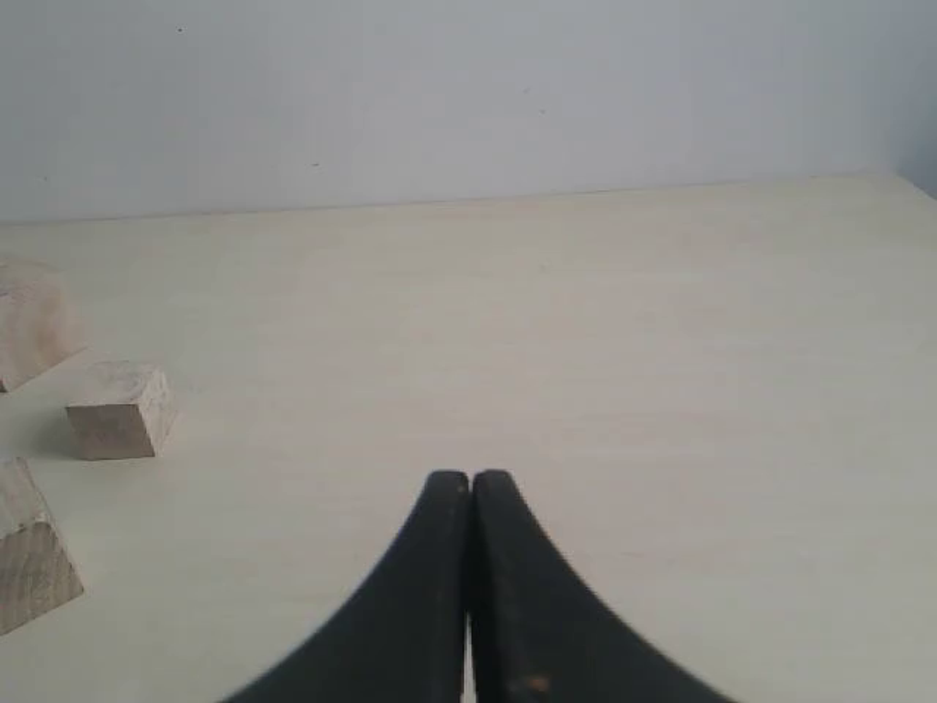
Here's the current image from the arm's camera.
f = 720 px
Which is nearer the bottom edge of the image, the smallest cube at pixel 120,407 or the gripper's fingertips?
the gripper's fingertips
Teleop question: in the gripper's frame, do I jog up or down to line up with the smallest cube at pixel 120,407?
down
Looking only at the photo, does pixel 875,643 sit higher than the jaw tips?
no
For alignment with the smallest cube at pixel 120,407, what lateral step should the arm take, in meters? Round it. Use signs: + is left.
0.18
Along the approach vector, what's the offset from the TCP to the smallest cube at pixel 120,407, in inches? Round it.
10
